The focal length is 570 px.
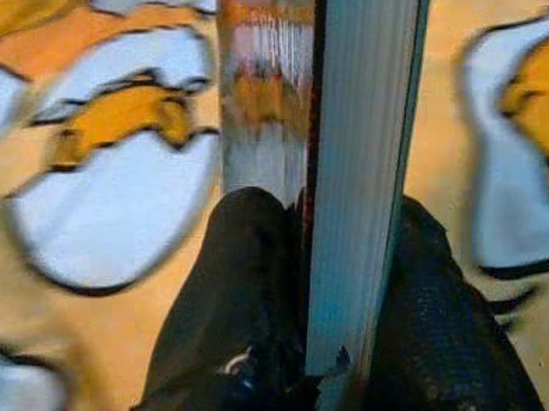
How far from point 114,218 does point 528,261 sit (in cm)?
21.4

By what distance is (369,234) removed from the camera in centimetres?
6.2

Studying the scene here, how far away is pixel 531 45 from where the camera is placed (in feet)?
1.140

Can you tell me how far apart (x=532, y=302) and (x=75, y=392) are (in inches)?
7.70

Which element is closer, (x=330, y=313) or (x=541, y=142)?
(x=330, y=313)

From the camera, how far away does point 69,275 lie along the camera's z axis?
29.8 centimetres

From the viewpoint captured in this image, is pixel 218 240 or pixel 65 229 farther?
pixel 65 229

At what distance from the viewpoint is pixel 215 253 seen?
72mm

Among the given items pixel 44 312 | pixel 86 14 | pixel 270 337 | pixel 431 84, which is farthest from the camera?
pixel 86 14

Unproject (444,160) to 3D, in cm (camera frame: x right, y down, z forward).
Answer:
(8.9, -2.4, 30.0)

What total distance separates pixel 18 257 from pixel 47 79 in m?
0.194

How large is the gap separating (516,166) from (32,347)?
244mm

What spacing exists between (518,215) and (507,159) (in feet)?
0.114

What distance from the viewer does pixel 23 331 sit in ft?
0.839

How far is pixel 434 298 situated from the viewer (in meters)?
0.065

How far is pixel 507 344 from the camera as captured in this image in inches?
2.55

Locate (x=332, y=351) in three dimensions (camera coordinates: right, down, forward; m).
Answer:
(0.006, 0.017, 0.067)

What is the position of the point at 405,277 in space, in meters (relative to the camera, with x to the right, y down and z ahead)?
(0.015, 0.008, 0.068)

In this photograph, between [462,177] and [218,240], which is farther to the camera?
[462,177]

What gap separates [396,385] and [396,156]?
0.024 m

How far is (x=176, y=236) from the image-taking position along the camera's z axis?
303mm

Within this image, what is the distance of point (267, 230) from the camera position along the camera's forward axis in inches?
2.91

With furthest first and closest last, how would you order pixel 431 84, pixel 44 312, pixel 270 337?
pixel 431 84 > pixel 44 312 > pixel 270 337
